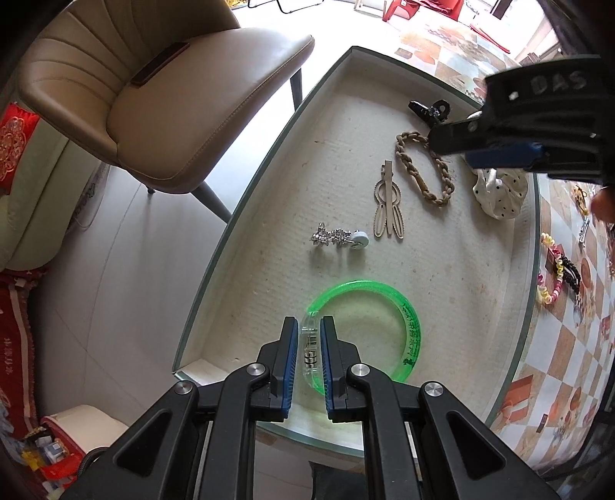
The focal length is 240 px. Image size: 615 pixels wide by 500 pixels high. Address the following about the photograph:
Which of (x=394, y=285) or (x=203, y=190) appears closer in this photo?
(x=394, y=285)

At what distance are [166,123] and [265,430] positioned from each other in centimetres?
45.4

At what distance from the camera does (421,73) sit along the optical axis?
14.7 centimetres

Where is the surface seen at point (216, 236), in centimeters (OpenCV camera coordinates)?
(-30.8, -8.7, 73.5)

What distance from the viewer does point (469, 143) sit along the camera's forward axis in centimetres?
9.0

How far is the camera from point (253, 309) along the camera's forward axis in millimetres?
146

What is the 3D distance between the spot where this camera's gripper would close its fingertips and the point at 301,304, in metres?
0.019

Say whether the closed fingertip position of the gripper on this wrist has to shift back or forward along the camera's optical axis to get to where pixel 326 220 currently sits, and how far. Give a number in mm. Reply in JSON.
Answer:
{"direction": "forward", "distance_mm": 23}

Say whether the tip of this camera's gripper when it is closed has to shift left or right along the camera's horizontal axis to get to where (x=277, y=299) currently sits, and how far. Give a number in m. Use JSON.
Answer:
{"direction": "left", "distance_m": 0.020}

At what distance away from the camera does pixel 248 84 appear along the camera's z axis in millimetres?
323

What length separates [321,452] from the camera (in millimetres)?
135

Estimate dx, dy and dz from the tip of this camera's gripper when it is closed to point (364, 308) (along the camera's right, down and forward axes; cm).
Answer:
(3.5, -0.6, 1.5)

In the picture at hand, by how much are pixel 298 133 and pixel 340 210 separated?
6.1cm

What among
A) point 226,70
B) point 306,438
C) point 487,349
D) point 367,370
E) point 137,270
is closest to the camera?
point 367,370

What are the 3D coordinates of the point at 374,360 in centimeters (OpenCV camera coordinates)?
(4.1, 6.3, 14.1)

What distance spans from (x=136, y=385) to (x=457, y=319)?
1.049 metres

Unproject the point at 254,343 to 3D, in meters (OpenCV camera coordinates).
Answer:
(-0.036, 0.052, 0.143)

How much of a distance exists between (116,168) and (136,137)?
778 mm

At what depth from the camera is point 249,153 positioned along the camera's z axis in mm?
775

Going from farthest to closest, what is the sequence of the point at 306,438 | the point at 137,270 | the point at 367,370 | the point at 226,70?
the point at 137,270 → the point at 226,70 → the point at 306,438 → the point at 367,370

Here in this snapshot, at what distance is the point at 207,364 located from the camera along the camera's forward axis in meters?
0.136

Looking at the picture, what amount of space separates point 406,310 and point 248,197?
0.115 m

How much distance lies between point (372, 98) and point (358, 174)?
88 millimetres

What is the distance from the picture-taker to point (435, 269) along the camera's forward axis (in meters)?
0.150

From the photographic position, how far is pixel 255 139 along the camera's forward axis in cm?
78.2

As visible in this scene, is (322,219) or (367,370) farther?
(322,219)

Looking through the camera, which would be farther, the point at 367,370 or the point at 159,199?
the point at 159,199
